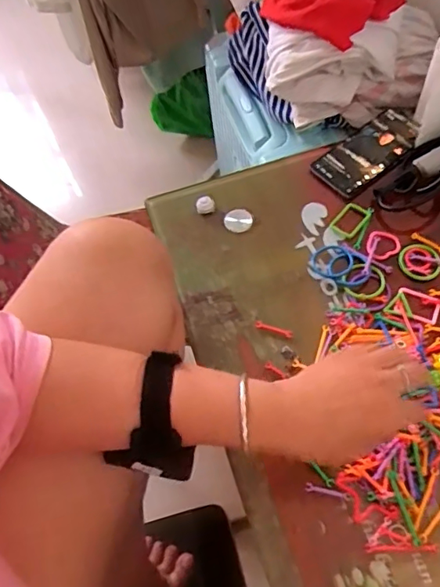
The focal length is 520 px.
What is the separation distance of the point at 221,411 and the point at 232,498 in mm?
603

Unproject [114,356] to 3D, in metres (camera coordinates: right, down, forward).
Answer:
(-0.077, 0.046, 0.403)

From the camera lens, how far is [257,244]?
0.623m

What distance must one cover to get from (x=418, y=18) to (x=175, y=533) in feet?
2.695

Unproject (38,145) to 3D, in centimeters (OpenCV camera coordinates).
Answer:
(-60.9, -50.5, 179.9)

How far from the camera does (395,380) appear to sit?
0.390 meters

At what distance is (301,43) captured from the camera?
0.656 metres

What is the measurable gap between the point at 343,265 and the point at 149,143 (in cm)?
119.0

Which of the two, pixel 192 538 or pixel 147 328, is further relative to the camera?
pixel 192 538

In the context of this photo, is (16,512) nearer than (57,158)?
Yes

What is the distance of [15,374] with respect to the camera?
37.1 centimetres

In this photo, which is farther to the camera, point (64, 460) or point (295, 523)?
point (295, 523)

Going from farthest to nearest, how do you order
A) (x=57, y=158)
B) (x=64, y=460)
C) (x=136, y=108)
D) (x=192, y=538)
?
(x=57, y=158) → (x=136, y=108) → (x=192, y=538) → (x=64, y=460)

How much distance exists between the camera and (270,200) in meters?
0.646

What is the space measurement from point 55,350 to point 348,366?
21.9cm

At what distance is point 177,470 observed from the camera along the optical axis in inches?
16.86

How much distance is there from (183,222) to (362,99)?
31.5cm

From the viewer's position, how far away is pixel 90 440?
0.385 meters

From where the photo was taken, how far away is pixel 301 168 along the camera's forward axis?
0.657 m

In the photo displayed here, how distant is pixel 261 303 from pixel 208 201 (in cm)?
14.8

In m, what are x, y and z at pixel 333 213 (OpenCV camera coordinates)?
(0.139, -0.099, 0.628)

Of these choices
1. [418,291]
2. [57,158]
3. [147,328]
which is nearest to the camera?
[147,328]

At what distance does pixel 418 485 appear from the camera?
47.0 centimetres
